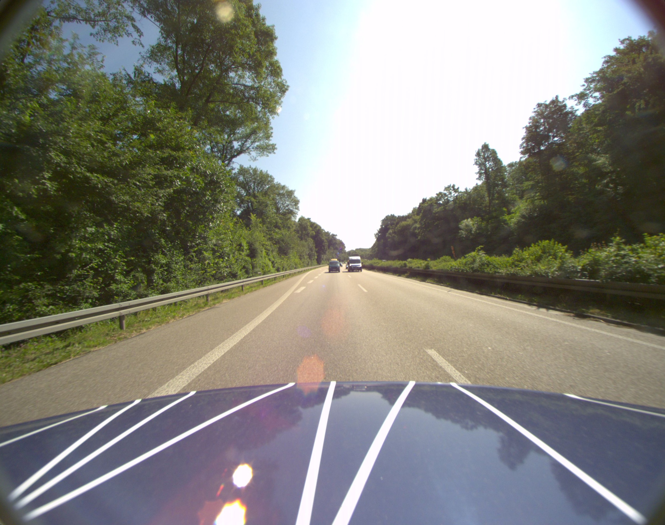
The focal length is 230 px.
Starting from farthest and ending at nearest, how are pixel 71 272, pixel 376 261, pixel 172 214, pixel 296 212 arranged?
pixel 296 212 → pixel 376 261 → pixel 172 214 → pixel 71 272

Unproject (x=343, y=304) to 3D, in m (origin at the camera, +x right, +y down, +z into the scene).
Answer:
(0.40, 1.54, 9.19)

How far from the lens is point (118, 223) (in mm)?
7838

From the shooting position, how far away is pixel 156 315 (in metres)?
7.85

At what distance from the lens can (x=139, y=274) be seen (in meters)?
8.60

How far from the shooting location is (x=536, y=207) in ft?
97.6

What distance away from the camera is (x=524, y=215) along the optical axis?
97.3 feet

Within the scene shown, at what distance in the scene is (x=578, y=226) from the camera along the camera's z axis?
74.7ft

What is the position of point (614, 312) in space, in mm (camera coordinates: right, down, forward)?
(6948, 1158, 5772)

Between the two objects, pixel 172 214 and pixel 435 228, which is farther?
pixel 435 228

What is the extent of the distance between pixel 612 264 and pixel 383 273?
24.5 metres

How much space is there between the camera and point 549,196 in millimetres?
29025

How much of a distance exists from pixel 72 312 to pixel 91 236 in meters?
2.21

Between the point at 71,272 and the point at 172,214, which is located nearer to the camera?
the point at 71,272

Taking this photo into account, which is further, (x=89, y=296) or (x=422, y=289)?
(x=422, y=289)

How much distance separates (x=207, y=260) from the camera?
1342 cm

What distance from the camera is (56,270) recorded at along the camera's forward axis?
6198 millimetres

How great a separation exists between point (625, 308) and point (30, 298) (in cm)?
1405

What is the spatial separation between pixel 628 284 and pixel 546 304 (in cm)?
190

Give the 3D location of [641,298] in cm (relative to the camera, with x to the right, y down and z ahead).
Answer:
(673, 74, 511)

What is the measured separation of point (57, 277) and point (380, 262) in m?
38.8

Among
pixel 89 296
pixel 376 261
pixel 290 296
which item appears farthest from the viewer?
pixel 376 261

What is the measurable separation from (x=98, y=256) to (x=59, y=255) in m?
1.45
